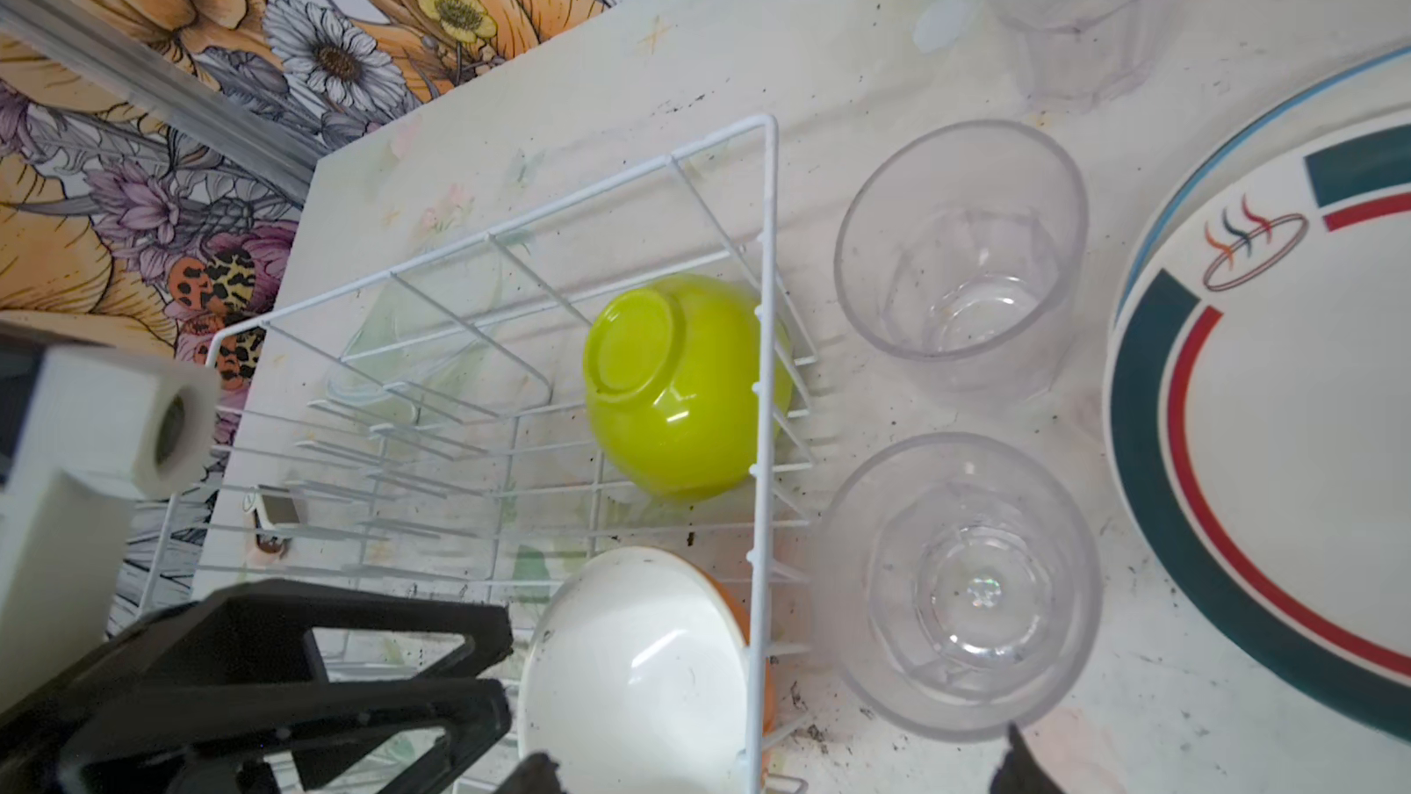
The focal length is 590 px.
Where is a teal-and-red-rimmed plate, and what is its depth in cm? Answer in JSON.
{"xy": [1372, 360], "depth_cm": 18.6}
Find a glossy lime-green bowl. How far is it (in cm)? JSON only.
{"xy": [676, 338], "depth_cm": 25.8}
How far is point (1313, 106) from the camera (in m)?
0.20
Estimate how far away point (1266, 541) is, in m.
0.18
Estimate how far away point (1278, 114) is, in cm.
20.6
